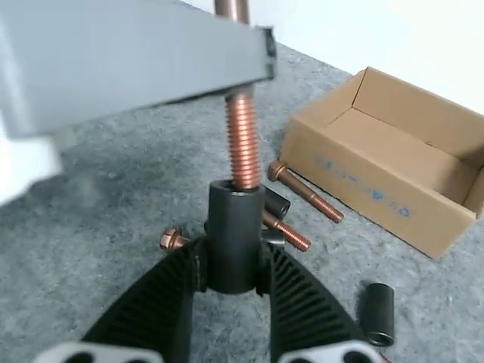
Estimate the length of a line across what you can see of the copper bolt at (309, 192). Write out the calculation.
True size ~ 7.2 cm
Edge pixels: (269, 167), (343, 214)
Size in the image = sqrt((343 - 269)**2 + (214 - 167)**2) = 88 px
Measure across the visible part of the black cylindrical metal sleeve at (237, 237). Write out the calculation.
True size ~ 1.9 cm
Edge pixels: (207, 235), (260, 239)
Size in the image = sqrt((260 - 207)**2 + (239 - 235)**2) = 53 px
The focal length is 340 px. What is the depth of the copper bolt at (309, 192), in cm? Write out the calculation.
Depth = focal length * true size / size in the image = 340 * 7.2 / 88 = 27.8 cm
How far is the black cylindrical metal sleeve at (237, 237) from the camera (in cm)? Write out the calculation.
Depth = focal length * true size / size in the image = 340 * 1.9 / 53 = 12.2 cm
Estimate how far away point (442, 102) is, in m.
0.329
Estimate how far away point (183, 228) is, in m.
0.248
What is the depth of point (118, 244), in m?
0.233
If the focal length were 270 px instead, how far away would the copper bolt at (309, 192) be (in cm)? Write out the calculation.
Depth = focal length * true size / size in the image = 270 * 7.2 / 88 = 22.1 cm
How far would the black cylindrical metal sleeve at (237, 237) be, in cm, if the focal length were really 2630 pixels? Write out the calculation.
Depth = focal length * true size / size in the image = 2630 * 1.9 / 53 = 94.3 cm
